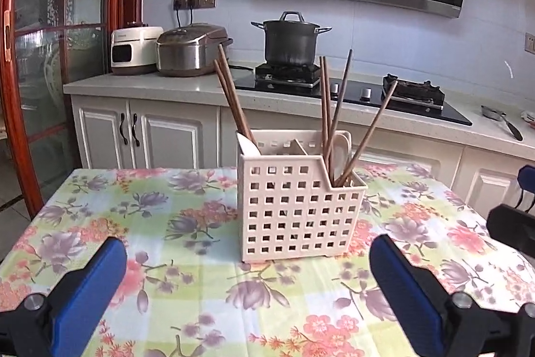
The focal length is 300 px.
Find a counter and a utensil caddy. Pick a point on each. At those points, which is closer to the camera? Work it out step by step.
Counter: pixel (152, 83), depth: about 103.5 cm
Utensil caddy: pixel (299, 203), depth: about 32.2 cm
Compare the depths: 32.2 < 103.5
Closer: utensil caddy
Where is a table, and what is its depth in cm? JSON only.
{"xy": [162, 271], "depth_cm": 33.2}
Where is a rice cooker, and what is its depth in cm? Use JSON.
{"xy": [188, 49], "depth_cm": 109.9}
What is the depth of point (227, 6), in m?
1.335
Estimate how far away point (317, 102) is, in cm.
78.8
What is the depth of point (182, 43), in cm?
107.9
